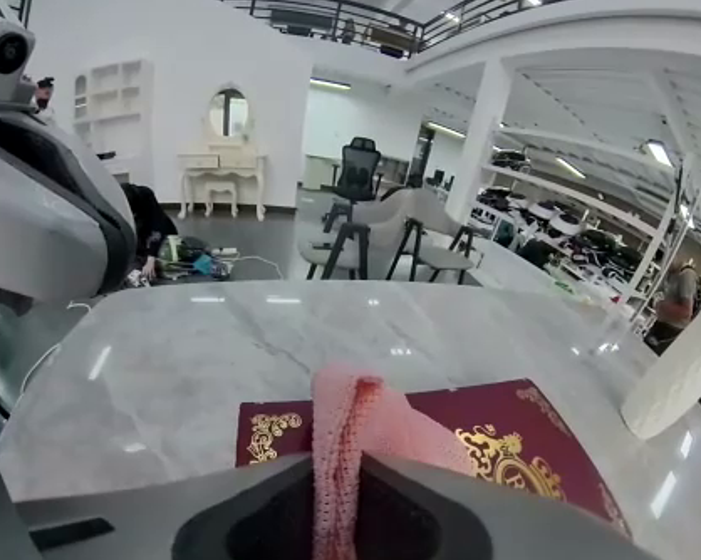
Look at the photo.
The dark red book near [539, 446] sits 120 mm from the camera.
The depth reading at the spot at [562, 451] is 117 mm.
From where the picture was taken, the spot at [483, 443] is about 120 mm away.
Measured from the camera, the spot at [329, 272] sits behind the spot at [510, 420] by 1042 mm.
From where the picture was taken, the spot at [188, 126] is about 2558 mm away.
